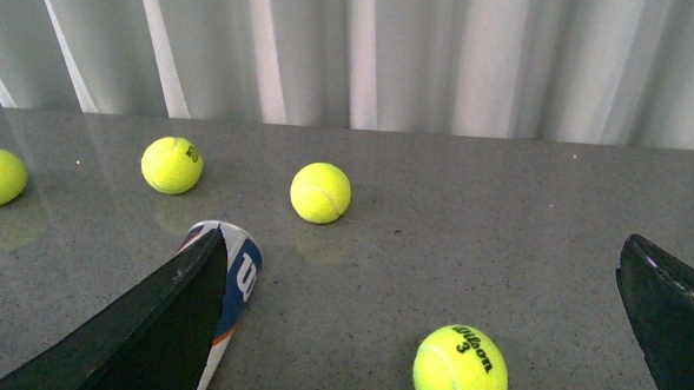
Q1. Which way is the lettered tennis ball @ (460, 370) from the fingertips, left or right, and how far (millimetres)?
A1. It's 46 mm to the right.

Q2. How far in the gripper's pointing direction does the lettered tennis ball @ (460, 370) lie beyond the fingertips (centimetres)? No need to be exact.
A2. Estimated 12 cm.

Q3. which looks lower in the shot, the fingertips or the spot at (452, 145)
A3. In the shot, the fingertips appear lower than the spot at (452, 145).

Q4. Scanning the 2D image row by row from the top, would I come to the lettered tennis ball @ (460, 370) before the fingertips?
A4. No.

